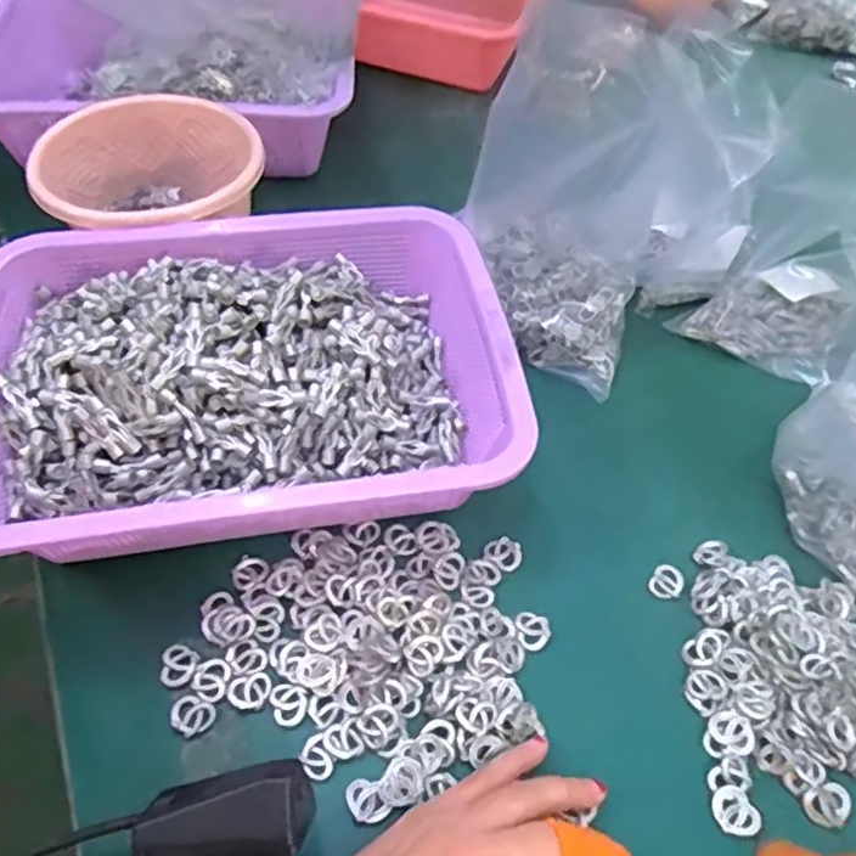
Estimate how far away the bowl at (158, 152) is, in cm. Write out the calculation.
Opposite edges: (25, 171), (264, 149)
Real span ~ 16.7 cm
Span in the image = sqrt((264 - 25)**2 + (171 - 149)**2) = 240 px
Focal length ~ 750 px
Distance from the camera = focal length * real span / span in the image = 750 * 16.7 / 240 = 52.2 cm
